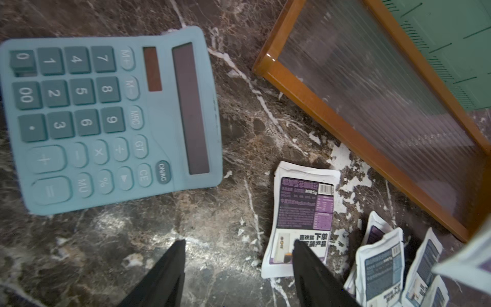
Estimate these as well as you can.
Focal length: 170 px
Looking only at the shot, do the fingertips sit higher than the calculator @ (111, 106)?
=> no
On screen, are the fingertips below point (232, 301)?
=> no
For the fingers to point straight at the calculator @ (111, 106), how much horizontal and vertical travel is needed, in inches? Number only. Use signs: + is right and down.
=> -4, -2
